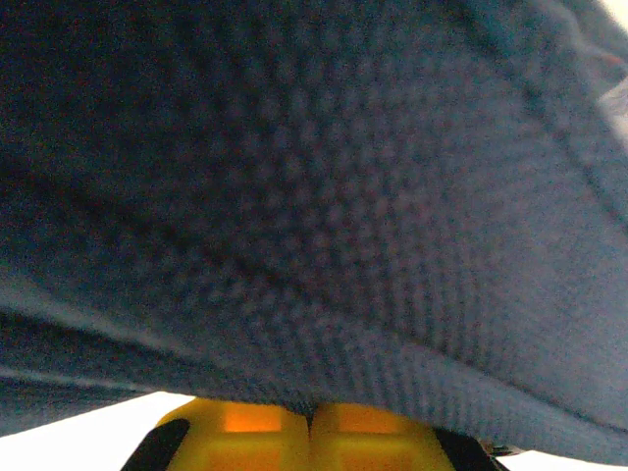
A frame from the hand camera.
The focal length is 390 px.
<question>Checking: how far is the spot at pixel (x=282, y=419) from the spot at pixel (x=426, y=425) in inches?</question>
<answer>0.9</answer>
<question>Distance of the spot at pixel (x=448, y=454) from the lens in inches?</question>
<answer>2.2</answer>
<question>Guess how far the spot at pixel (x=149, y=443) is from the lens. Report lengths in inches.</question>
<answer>2.2</answer>
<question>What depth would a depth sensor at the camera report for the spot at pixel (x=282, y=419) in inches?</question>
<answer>2.5</answer>
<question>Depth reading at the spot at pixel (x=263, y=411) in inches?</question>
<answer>2.5</answer>
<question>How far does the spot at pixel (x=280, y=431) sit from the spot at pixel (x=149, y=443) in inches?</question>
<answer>0.8</answer>
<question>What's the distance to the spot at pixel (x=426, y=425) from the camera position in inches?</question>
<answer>2.5</answer>
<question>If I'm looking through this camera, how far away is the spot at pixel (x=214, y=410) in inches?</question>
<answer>2.6</answer>
